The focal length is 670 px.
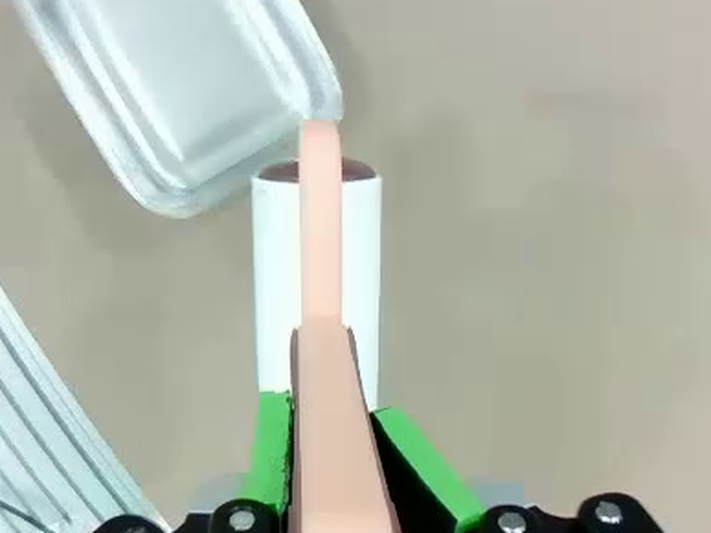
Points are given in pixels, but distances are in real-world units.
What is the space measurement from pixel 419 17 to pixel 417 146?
0.269ft

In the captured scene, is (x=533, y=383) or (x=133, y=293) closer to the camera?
(x=133, y=293)

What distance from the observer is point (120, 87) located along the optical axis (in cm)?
37.6

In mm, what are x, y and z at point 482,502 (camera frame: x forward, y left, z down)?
(116, -23, 43)

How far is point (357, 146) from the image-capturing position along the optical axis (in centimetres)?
40.7

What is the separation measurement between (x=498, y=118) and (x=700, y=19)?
0.614 ft

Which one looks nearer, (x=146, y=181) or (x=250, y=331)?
(x=146, y=181)

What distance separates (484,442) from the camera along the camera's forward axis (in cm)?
45.9

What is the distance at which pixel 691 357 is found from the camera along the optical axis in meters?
0.477

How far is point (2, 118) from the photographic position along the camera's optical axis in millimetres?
366

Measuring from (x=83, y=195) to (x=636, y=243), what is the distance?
374mm

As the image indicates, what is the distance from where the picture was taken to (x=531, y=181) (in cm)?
42.9

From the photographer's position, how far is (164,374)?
41.1 centimetres

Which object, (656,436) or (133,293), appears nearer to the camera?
(133,293)

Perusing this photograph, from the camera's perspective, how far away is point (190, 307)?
1.335ft

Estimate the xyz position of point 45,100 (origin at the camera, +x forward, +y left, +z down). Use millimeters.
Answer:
(370, 189, -102)

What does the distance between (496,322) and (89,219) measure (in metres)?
0.272

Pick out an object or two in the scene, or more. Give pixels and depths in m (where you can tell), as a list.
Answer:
- beige table [552, 103]: 0.422 m
- lint roller [366, 285]
